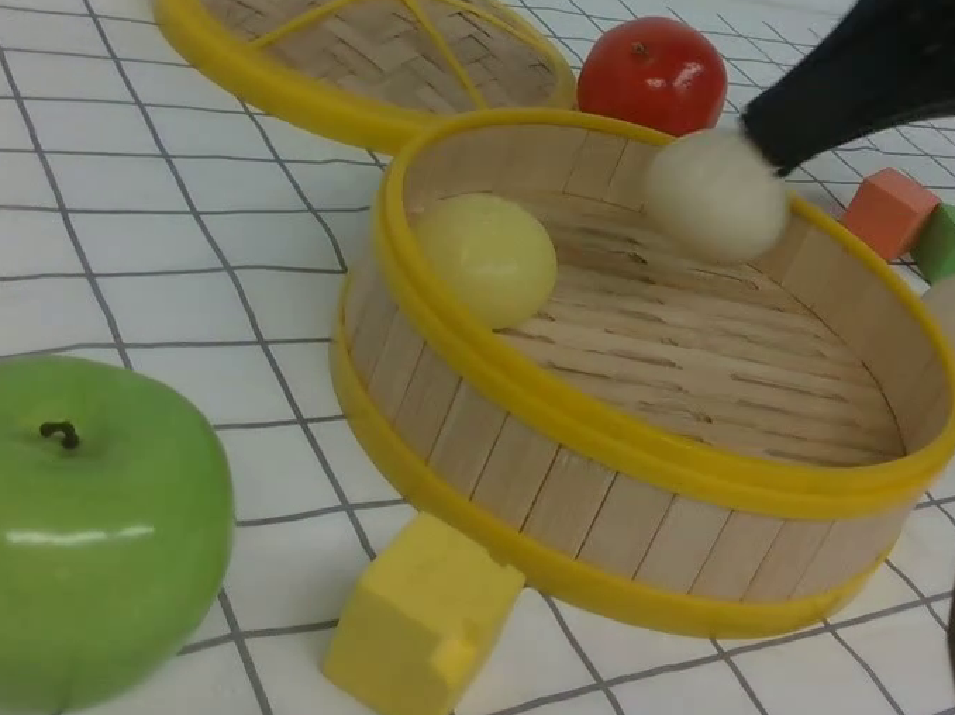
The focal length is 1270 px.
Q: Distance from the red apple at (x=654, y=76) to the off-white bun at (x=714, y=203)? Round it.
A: ~16 cm
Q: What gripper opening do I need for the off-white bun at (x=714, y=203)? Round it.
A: ~6 cm
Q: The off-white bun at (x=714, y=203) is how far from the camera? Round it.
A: ~48 cm
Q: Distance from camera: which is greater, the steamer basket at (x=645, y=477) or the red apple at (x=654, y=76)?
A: The red apple
